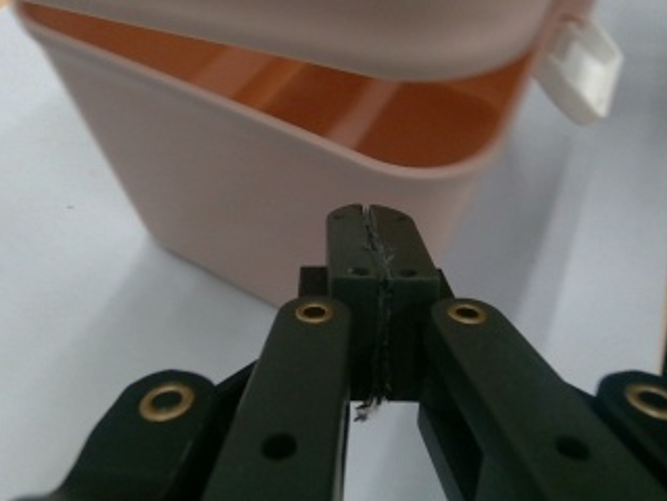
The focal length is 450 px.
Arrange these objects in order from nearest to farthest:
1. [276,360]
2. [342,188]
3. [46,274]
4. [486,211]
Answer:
[276,360], [342,188], [46,274], [486,211]

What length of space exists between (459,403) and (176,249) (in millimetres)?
192

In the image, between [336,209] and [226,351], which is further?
[226,351]

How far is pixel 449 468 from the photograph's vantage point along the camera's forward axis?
0.233 ft

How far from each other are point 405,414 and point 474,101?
0.223 m

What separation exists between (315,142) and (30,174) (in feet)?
0.758

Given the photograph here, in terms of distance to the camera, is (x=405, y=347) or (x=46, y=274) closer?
(x=405, y=347)

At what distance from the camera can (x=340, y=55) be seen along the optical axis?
0.092 m

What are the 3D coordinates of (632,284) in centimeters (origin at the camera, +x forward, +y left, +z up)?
(24.1, -16.1, -1.9)

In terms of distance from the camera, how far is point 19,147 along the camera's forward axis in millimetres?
277

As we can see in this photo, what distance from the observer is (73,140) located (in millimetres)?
281

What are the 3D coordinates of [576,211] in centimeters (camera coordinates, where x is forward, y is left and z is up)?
(26.7, -14.4, 2.3)

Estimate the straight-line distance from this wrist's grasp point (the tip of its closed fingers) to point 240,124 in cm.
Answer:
4.4

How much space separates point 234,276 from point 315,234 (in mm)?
81

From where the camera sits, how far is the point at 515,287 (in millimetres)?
237

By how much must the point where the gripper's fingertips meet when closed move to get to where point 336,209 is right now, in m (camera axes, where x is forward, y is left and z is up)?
(0.016, 0.004, 0.006)

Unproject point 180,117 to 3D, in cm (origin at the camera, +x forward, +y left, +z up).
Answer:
(13.3, 4.5, 3.9)

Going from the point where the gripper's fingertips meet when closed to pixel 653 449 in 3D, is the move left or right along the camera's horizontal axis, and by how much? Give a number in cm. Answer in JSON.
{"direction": "right", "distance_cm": 3.2}

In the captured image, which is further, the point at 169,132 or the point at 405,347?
the point at 169,132

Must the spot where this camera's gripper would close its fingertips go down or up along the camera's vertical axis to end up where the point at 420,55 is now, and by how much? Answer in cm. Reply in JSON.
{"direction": "up", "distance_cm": 3.3}

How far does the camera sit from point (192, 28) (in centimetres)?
10.4

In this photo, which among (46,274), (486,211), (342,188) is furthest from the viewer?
(486,211)

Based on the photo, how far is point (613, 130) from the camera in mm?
308

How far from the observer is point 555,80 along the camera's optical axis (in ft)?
0.515

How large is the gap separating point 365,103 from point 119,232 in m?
0.177

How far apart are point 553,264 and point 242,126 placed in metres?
0.195

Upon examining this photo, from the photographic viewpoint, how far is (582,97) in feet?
0.516
